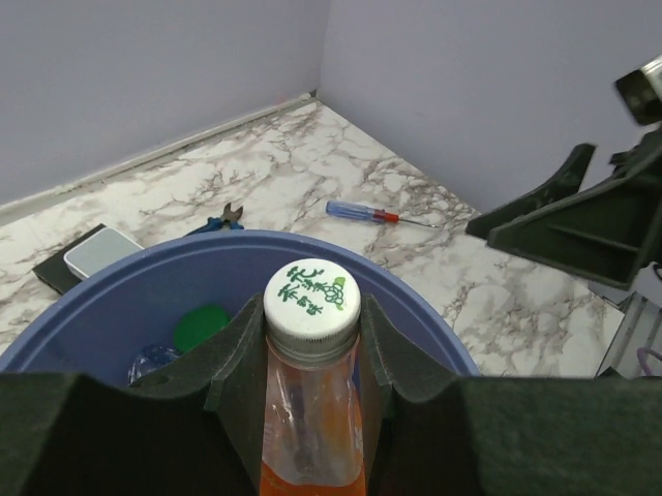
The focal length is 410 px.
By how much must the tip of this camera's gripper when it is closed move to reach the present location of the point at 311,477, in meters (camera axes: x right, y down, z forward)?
(-0.002, 0.071, 0.011)

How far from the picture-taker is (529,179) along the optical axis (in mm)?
697

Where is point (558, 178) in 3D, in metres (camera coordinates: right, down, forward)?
(0.185, -0.062, 0.333)

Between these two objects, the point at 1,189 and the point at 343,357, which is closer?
the point at 343,357

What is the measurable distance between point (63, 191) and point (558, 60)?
2.482 ft

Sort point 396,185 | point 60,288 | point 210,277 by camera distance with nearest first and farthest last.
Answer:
1. point 210,277
2. point 60,288
3. point 396,185

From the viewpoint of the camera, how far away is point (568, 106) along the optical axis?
0.603m

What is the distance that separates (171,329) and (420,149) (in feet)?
2.180

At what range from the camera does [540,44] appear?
58.7 cm

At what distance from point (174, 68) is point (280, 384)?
2.123 ft

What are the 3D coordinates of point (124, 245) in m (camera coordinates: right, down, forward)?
(-0.261, -0.010, 0.502)

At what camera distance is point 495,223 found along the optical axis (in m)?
0.341

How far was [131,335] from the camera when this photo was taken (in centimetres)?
25.4

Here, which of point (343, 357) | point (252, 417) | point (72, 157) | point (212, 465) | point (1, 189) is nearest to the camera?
point (212, 465)

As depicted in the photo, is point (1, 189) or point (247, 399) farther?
point (1, 189)

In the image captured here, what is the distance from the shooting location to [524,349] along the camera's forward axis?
571 millimetres

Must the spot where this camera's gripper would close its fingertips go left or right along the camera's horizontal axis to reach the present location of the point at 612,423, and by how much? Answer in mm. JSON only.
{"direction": "right", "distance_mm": 29}

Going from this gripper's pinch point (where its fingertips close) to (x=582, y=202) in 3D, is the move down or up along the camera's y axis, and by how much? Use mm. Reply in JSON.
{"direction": "up", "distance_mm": 50}

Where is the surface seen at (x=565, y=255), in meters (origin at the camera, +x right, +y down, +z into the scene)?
(0.143, 0.002, 0.249)

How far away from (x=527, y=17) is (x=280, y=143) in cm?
44.4

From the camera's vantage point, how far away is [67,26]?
49.6 centimetres

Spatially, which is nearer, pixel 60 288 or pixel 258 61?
pixel 60 288

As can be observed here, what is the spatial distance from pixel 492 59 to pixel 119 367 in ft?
2.197

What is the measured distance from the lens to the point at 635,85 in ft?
0.941

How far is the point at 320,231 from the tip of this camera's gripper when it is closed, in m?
0.494

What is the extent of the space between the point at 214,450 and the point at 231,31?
0.742 meters

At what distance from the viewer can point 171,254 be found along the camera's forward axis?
0.811 feet
